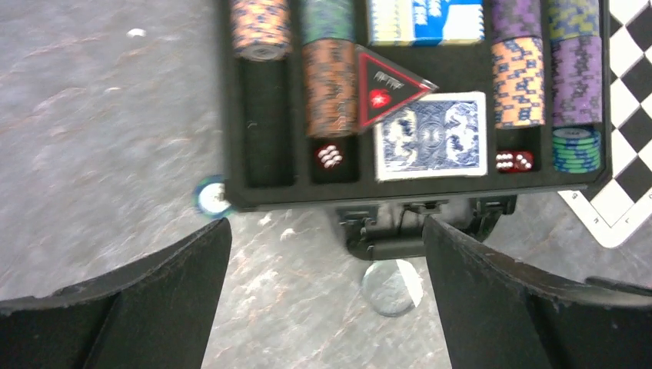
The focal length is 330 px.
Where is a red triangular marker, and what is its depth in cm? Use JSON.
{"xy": [390, 86], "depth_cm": 25.2}
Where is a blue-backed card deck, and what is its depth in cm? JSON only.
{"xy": [430, 134], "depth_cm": 26.2}
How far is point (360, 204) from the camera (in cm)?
26.5
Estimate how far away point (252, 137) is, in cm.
27.9
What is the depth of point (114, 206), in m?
0.30
